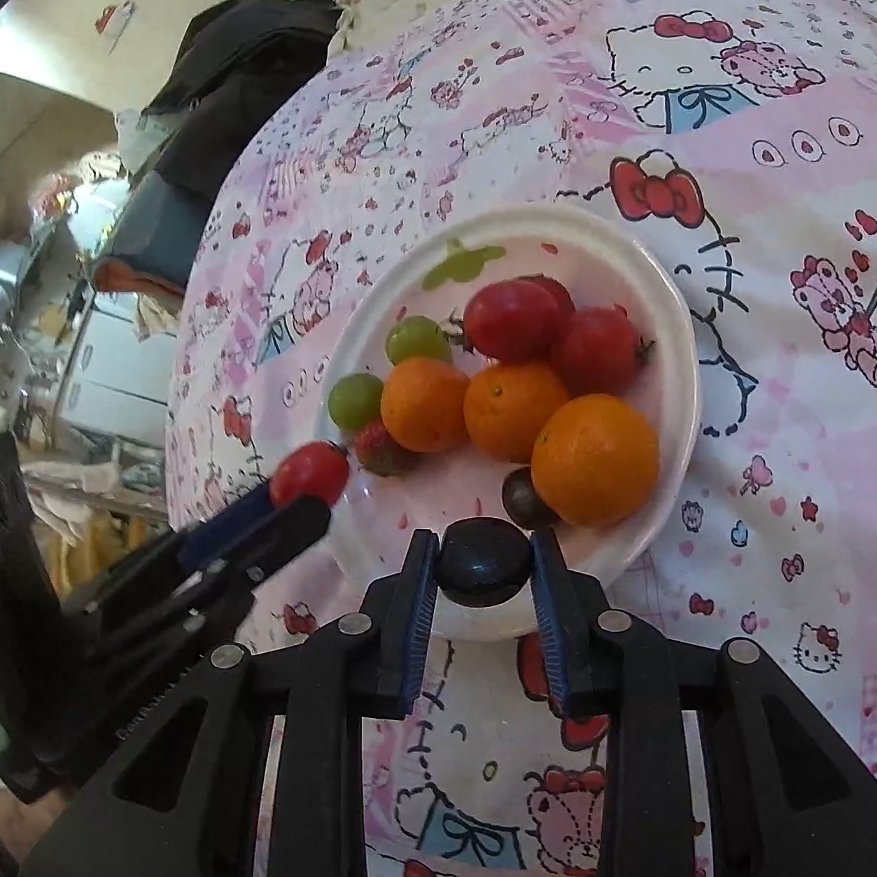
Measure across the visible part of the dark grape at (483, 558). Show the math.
Physical size ≈ 2.5 cm
Edge pixels: (483, 517), (483, 607)
Apparent size = 607 - 517 = 90 px
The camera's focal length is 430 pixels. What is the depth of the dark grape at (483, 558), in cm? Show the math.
Depth = focal length · physical size / apparent size = 430 · 2.5 / 90 = 11.9 cm
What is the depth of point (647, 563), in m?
0.138
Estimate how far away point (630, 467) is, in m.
0.123
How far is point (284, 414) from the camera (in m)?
0.285
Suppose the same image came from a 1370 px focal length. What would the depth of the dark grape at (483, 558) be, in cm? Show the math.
Depth = focal length · physical size / apparent size = 1370 · 2.5 / 90 = 38.1 cm
